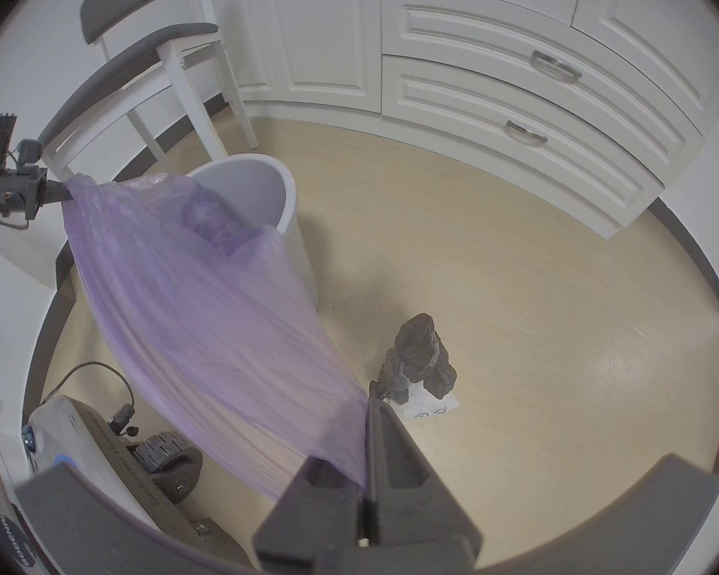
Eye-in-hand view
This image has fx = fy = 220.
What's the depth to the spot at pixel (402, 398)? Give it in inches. 10.3
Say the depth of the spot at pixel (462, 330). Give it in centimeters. 37.2
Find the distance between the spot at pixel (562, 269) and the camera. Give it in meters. 0.413
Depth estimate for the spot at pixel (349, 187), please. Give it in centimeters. 53.8
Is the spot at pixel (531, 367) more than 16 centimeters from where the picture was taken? Yes.
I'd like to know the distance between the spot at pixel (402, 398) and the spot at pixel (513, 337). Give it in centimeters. 26.0
